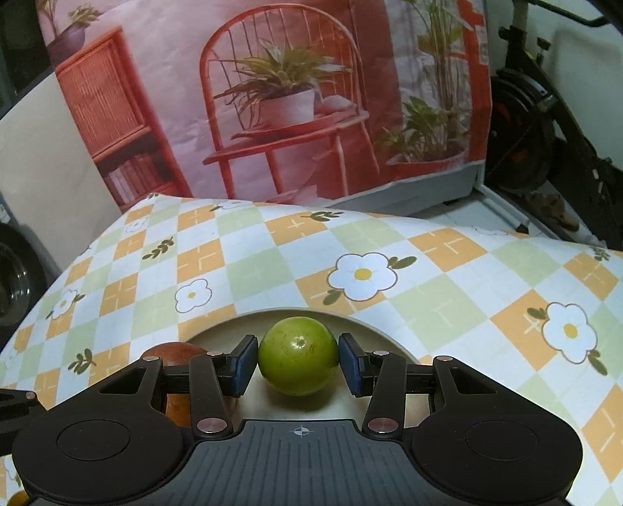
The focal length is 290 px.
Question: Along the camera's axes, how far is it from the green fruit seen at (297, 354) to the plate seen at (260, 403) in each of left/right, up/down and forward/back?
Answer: 0.023 meters to the left / 0.044 meters down / 0.039 meters forward.

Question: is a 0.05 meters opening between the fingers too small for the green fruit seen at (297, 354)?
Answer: Nope.

